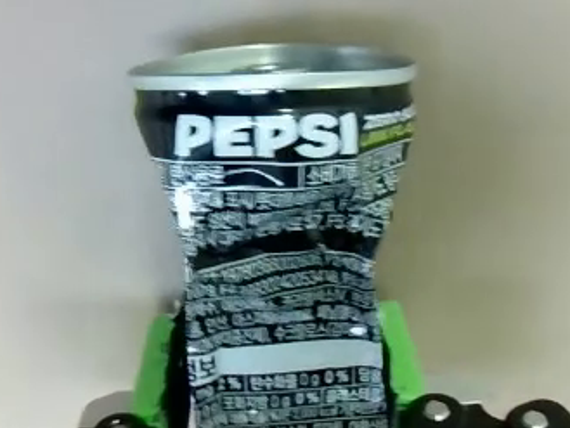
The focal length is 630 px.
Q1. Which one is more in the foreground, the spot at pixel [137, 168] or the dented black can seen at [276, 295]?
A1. the dented black can seen at [276, 295]

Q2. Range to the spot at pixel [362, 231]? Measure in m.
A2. about 0.120m

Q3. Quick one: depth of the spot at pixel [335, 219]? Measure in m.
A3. about 0.118m

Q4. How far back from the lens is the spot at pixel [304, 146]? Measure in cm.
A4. about 11.1cm

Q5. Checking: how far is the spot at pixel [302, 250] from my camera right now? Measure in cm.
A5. about 11.9cm

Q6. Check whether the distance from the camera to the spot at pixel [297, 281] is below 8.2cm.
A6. nope

